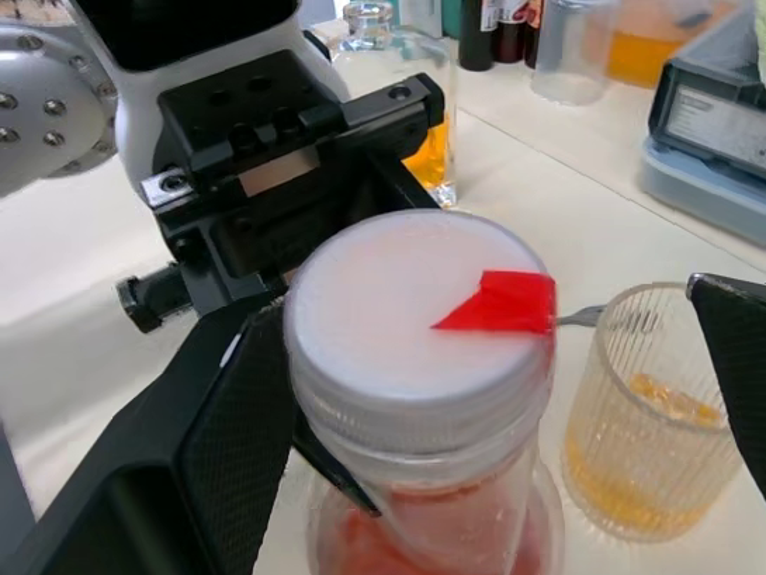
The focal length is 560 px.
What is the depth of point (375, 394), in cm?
6.6
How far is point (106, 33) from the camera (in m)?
0.104
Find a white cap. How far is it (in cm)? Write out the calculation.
Location: (395, 391)
Edge pixels: (290, 350), (540, 337)
Size in the image = √((540 − 290)² + (350 − 337)²) = 250 px
Physical size ≈ 3.2 cm
Depth = focal length × physical size / size in the image = 560 × 3.2 / 250 = 7.2 cm
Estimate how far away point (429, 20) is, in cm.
60.2
